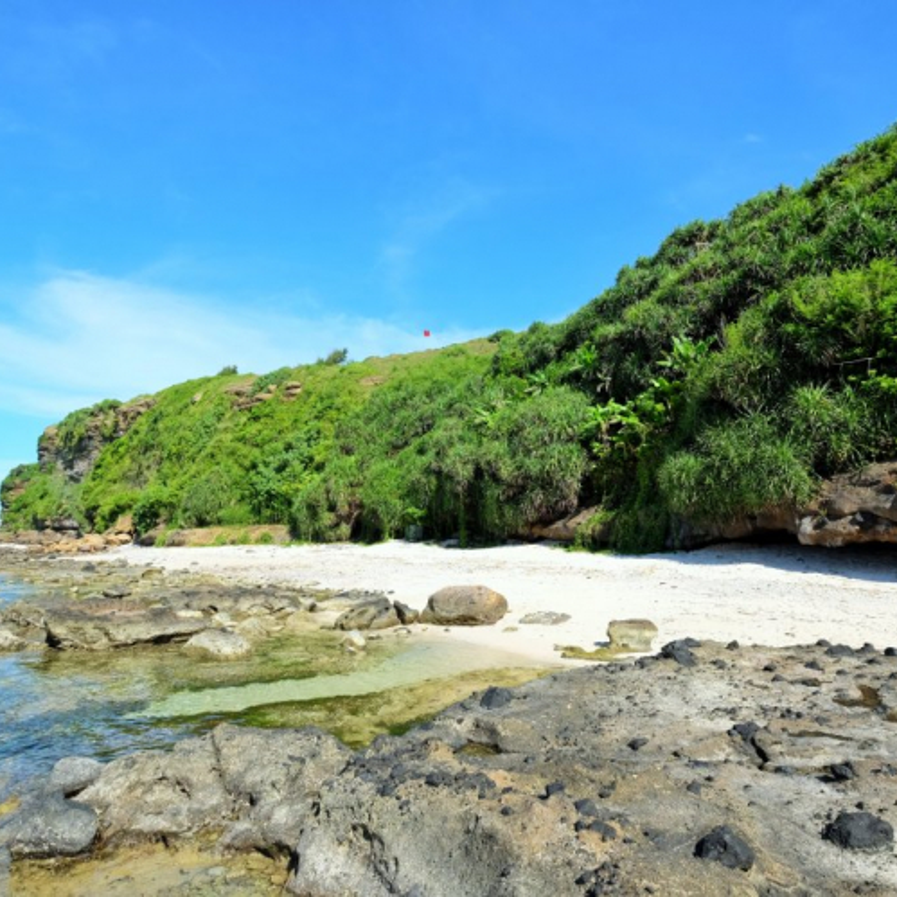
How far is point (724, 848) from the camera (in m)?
3.260
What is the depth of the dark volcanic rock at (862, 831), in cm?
339.5
